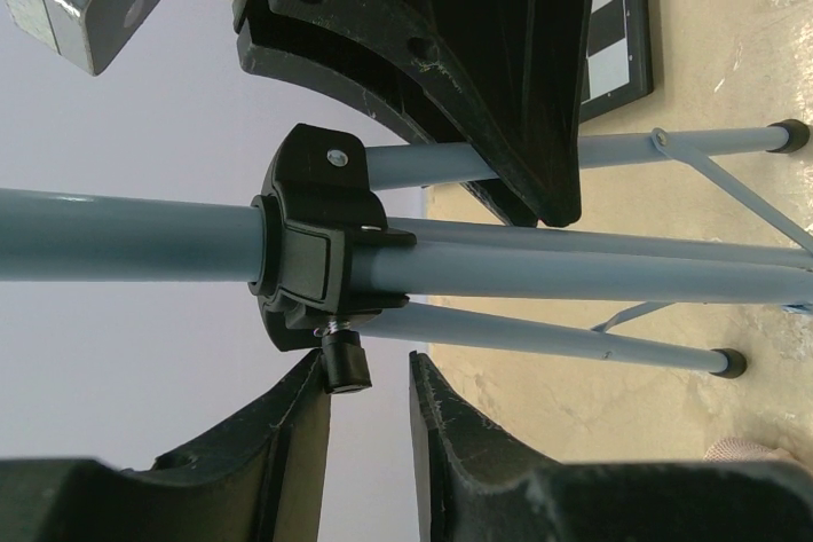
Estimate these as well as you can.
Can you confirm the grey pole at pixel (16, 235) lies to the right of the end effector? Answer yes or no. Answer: No.
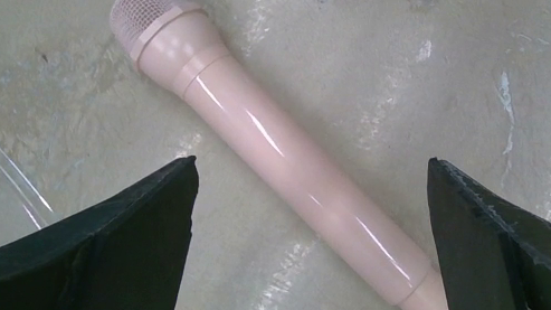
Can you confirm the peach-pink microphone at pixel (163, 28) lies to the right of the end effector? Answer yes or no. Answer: No.
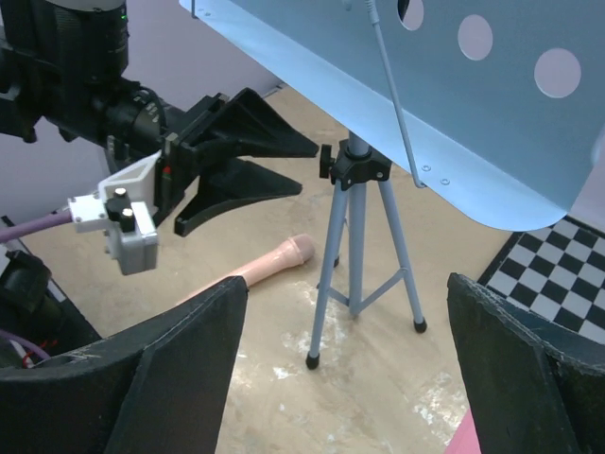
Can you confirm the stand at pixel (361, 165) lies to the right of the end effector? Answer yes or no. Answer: Yes.
